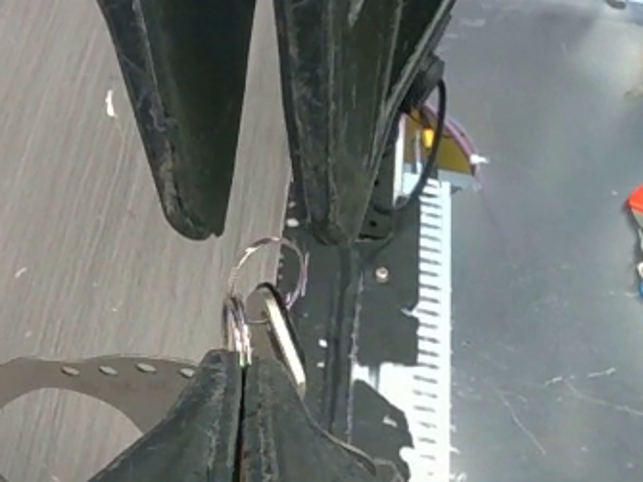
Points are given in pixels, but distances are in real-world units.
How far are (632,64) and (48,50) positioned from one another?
0.54 meters

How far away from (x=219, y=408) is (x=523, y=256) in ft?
1.88

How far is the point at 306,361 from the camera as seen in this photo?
0.57m

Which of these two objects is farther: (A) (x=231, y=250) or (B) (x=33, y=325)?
(A) (x=231, y=250)

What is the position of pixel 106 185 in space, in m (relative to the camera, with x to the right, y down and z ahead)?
(-0.162, -0.042, 0.613)

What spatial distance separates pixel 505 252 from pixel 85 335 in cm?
32.4

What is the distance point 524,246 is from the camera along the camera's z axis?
66.3 centimetres

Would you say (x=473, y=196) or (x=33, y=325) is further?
(x=473, y=196)

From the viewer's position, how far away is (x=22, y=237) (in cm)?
57.3

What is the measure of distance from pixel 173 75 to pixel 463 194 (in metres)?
0.56

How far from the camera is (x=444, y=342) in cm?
59.8

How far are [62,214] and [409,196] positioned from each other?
26.5 centimetres

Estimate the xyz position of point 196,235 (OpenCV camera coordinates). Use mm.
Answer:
(-23, -1, 150)

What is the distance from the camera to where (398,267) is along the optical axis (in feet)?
2.05

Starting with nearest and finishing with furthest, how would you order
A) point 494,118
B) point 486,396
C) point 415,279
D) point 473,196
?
point 486,396 < point 415,279 < point 473,196 < point 494,118

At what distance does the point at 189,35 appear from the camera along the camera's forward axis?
0.14m

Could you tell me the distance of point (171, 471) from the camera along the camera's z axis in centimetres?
8.7

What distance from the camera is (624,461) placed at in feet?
1.89

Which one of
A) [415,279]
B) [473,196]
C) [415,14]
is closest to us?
[415,14]

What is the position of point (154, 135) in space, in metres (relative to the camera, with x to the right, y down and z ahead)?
(-0.029, -0.018, 0.142)

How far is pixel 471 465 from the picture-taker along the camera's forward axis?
0.55 meters

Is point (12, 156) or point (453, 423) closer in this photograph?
point (453, 423)
